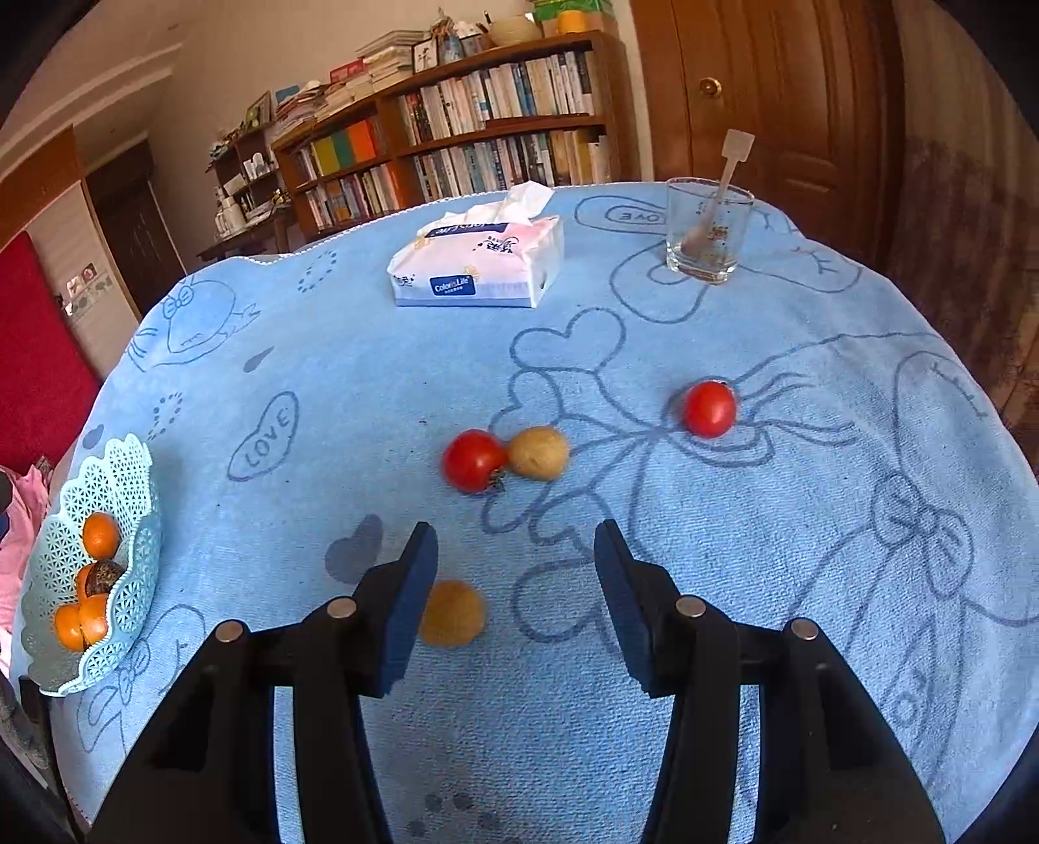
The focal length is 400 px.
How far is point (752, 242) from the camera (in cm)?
31.2
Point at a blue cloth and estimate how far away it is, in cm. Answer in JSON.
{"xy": [286, 385], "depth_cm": 27.8}
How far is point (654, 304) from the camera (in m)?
0.262
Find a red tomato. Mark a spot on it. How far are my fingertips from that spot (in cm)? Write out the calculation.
Where the fingertips would meet: at (519, 538), depth ≈ 12.9 cm
Red tomato: at (474, 458), depth ≈ 17.6 cm
Ahead = object depth − fingertip depth = 17.6 − 12.9 = 4.7 cm
Right of the fingertips ≈ -2.0 cm
Down from the fingertips ≈ -2.3 cm
Total distance = √(ahead² + right² + down²) = √(4.7² + (-2.0)² + (-2.3)²) = 5.6 cm
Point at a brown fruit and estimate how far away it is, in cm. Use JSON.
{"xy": [456, 617], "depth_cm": 13.0}
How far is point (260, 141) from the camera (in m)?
1.604
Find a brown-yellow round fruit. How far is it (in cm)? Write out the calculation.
Position in the image: (539, 452)
Opposite edges: (508, 453), (569, 453)
Span in the image = 569 − 508 = 61 px
Real span ≈ 2.7 cm
Distance = focal length × real span ÷ span in the image = 400 × 2.7 ÷ 61 = 17.7 cm
